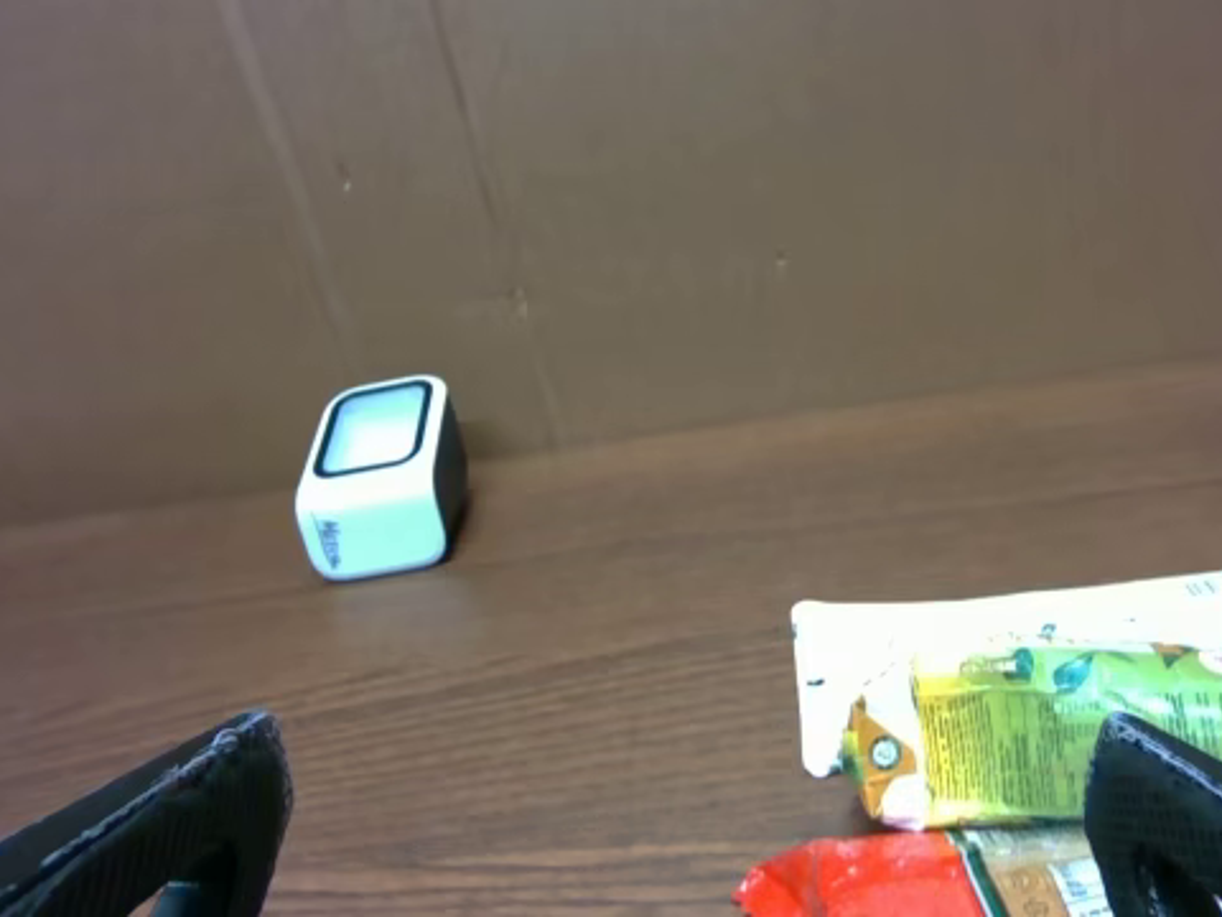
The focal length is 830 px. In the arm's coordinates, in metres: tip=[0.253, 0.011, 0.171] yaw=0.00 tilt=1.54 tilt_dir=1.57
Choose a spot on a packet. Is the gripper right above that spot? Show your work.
Packet: pixel (971, 739)
Where the gripper would land: below the picture
Gap right in the picture ≈ 0.067 m
Gap up in the picture ≈ 0.125 m
Picture right, in the arm's axes = (cos(yaw), sin(yaw)) = (cos(0.00), sin(0.00)) = (1.000, 0.000)
Picture up, in the arm's axes = (-sin(yaw), cos(yaw)) = (0.000, 1.000)
Move = gap right × picture right + gap up × picture up = 0.067 × (1.000, 0.000) + 0.125 × (0.000, 1.000) = (0.067, 0.125) m
Target = tip + move = (0.253, 0.011) + (0.067, 0.125) = (0.320, 0.136) m
Length of the move = √(0.067² + 0.125²) = 0.142 m
Lined up (within 0.02 m)? 0.142 ≥ 0.02, so no
